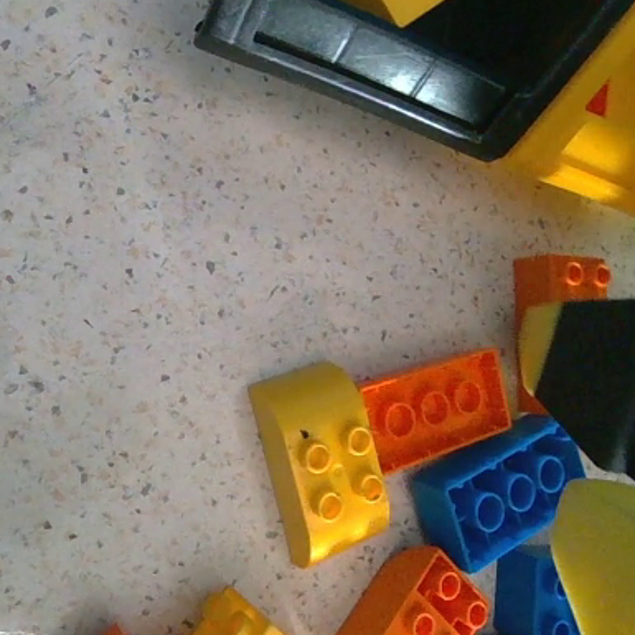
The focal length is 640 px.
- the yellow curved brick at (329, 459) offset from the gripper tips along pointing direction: 9 cm
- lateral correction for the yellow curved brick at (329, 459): right
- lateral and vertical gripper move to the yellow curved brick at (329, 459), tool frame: 3 cm right; 7 cm down
